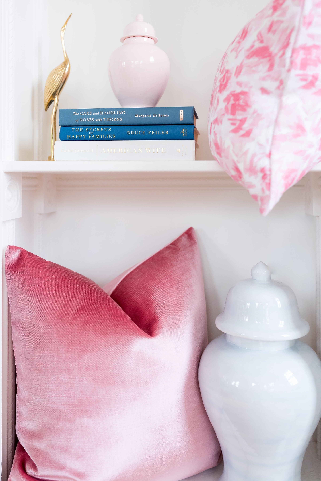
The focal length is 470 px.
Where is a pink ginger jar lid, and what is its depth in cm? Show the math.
Position in the image: (139, 29)
Edges: (123, 29), (154, 29)
Apparent span = 154 - 123 = 31 px
Real span: about 5.4 cm
Distance from the camera = focal length * real span / apparent span = 470 * 5.4 / 31 = 81.9 cm
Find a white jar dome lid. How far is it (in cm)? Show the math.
Position in the image: (262, 309)
Edges: (227, 299), (308, 324)
Apparent span = sqrt((308 - 227)^2 + (324 - 299)^2) = 85 px
Real span: about 13.8 cm
Distance from the camera = focal length * real span / apparent span = 470 * 13.8 / 85 = 76.3 cm
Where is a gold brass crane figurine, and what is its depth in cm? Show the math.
Position in the image: (56, 87)
Edges: (48, 159), (71, 13)
Apparent span = sqrt((71 - 48)^2 + (159 - 13)^2) = 148 px
Real span: about 27.1 cm
Distance from the camera = focal length * real span / apparent span = 470 * 27.1 / 148 = 86.1 cm
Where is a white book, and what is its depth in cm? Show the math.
Position in the image: (124, 150)
Edges: (54, 150), (194, 150)
Apparent span = 194 - 54 = 140 px
Real span: about 23.6 cm
Distance from the camera = focal length * real span / apparent span = 470 * 23.6 / 140 = 79.2 cm
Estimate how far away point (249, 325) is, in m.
0.75
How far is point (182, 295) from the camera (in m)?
0.82
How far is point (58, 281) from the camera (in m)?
0.78
